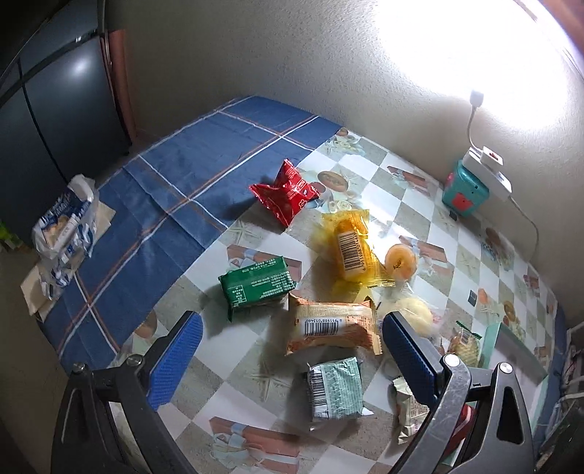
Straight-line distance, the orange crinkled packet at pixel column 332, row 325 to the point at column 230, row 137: three hundred seventy-six millimetres.
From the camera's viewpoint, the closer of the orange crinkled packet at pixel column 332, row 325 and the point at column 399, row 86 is the orange crinkled packet at pixel column 332, row 325.
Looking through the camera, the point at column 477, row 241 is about three hundred thirty millimetres away.
